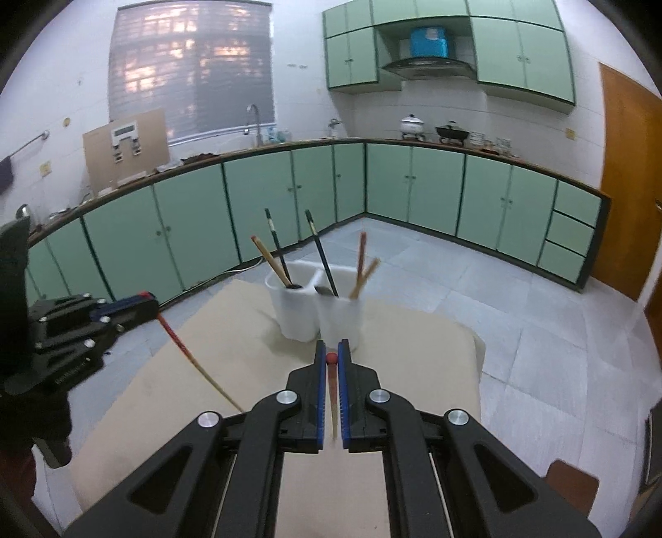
1. Depth check: which is nearer the camera, the spot at pixel (492, 321) or the white two-compartment holder at pixel (319, 317)?
For the spot at pixel (492, 321) versus the white two-compartment holder at pixel (319, 317), closer to the camera is the white two-compartment holder at pixel (319, 317).
2. how far between the grey tiled floor at pixel (517, 323) and the spot at pixel (228, 95)
The Euclidean distance from the grey tiled floor at pixel (517, 323) to the spot at pixel (228, 95) measures 255.2 cm.
3. The grey tiled floor at pixel (517, 323) and the beige table at pixel (414, 356): which one is nearer to the camera?
Comparing the grey tiled floor at pixel (517, 323) with the beige table at pixel (414, 356), the nearer to the camera is the beige table.
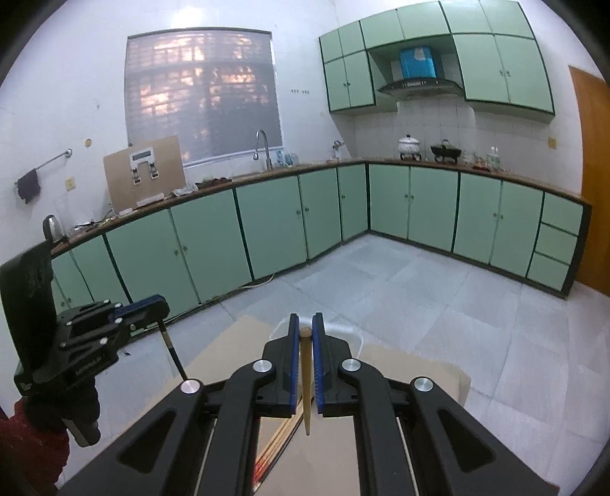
4. Depth check: which is nearer the camera, the spot at pixel (463, 190) or the white utensil holder at pixel (343, 331)?
For the spot at pixel (463, 190) versus the white utensil holder at pixel (343, 331), closer to the camera is the white utensil holder at pixel (343, 331).
5. how far between the spot at pixel (359, 90) and the white utensil holder at pixel (343, 331)
The Euclidean distance from the spot at pixel (359, 90) to the white utensil holder at pixel (343, 331) measures 242.6 cm.
6. The spot at pixel (411, 182) and the spot at pixel (445, 428): which one is nearer to the camera?
Comparing the spot at pixel (411, 182) with the spot at pixel (445, 428), the nearer to the camera is the spot at pixel (445, 428).
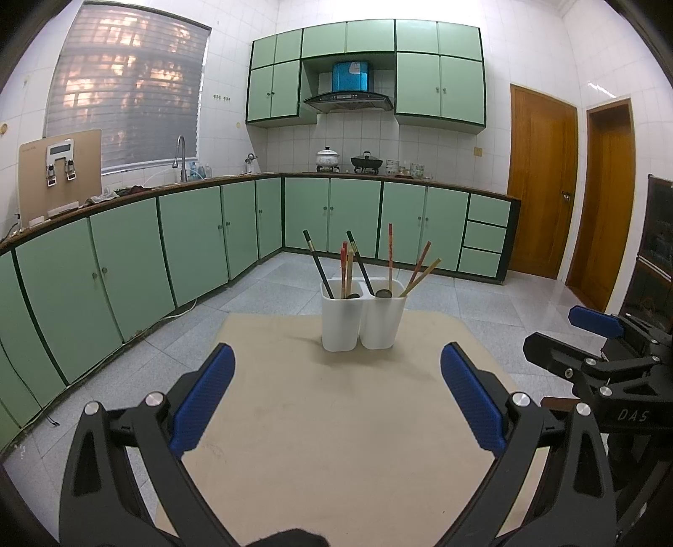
7. Depth check: which is nearer the camera, the beige table at pixel (337, 442) or the spot at pixel (383, 186)?
For the beige table at pixel (337, 442) versus the spot at pixel (383, 186), closer to the camera is the beige table at pixel (337, 442).
8. how far between the spot at pixel (383, 186) and the beige table at pixel (337, 442)
The Euclidean distance from the spot at pixel (383, 186) to the beige table at pixel (337, 442) measures 202.9 cm.
9. The spot at pixel (465, 229) and the spot at pixel (469, 316): which one is nearer to the camera?
Comparing the spot at pixel (465, 229) with the spot at pixel (469, 316), the nearer to the camera is the spot at pixel (469, 316).
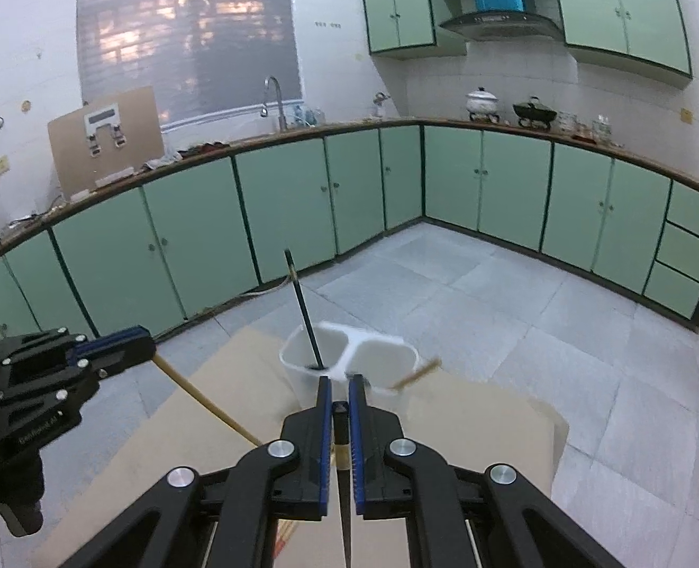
10. Depth check: which is nearer the camera, the spot at pixel (269, 363) or the cardboard sheet at pixel (487, 433)?
For the spot at pixel (269, 363) versus the cardboard sheet at pixel (487, 433), closer to the camera is the cardboard sheet at pixel (487, 433).
11. how far between the spot at pixel (352, 58) and the cardboard sheet at pixel (487, 433)
The Euclidean distance from the spot at pixel (352, 58) to the cardboard sheet at pixel (487, 433) measures 261.1 cm.
12. The white two-compartment holder at pixel (302, 371) and the spot at pixel (479, 226): which one is nearer to the camera?
Comparing the white two-compartment holder at pixel (302, 371) with the spot at pixel (479, 226), the nearer to the camera is the white two-compartment holder at pixel (302, 371).
